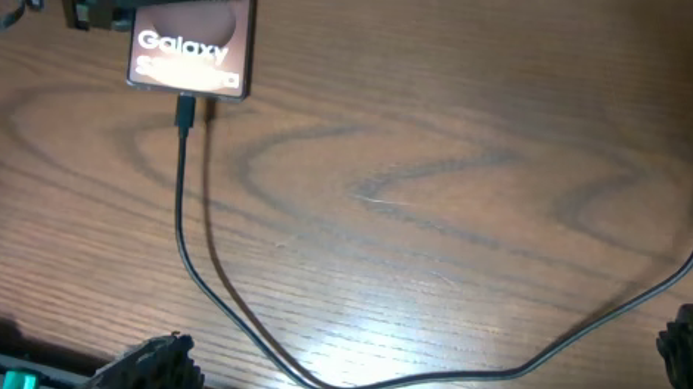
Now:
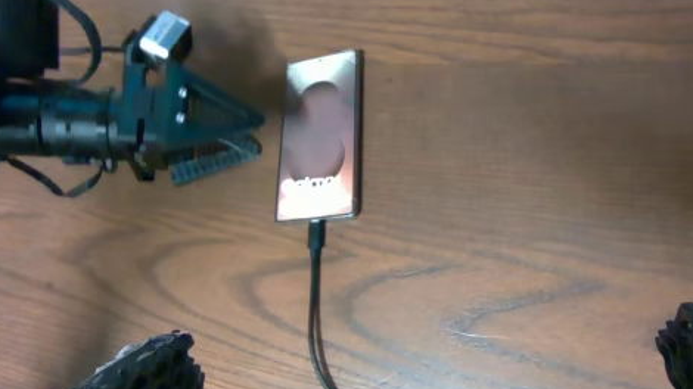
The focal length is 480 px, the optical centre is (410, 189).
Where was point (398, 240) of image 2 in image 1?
[304, 98]
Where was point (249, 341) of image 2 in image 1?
[131, 200]
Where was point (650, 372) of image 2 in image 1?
[551, 242]
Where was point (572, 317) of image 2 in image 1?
[481, 186]
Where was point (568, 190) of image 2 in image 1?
[491, 55]
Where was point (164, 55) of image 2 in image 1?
out of view
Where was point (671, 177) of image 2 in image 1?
[597, 49]
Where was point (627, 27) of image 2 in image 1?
out of view
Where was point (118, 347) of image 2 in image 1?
out of view
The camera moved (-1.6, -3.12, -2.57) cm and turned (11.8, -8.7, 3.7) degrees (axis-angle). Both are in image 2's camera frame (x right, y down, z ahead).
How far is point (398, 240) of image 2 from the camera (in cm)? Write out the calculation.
Same point in image 1: (304, 98)
Lens distortion: small
Corrected for the turn = (304, 98) rotated by (-11.8, 8.7, -3.7) degrees = (378, 203)
Disparity in y = 203 - 240 = -37 px
Pixels from centre = 203 - 189 = 14 px
Depth = (focal length · move down - pixels from centre · move ahead) / disparity = (480 · (-3.12) - 14 · (-2.57)) / (-37) = (-1497.6 - (-35.98)) / (-37) = -1461.62 / (-37) = 39.5 cm
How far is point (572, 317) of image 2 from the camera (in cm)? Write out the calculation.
Same point in image 1: (481, 186)
Lens distortion: small
Corrected for the turn = (481, 186) rotated by (-11.8, 8.7, -3.7) degrees = (563, 281)
Disparity in y = 281 - 317 = -36 px
Pixels from centre = 281 - 189 = 92 px
Depth = (focal length · move down - pixels from centre · move ahead) / disparity = (480 · (-3.12) - 92 · (-2.57)) / (-36) = (-1497.6 - (-236.44)) / (-36) = -1261.16 / (-36) = 35.0 cm
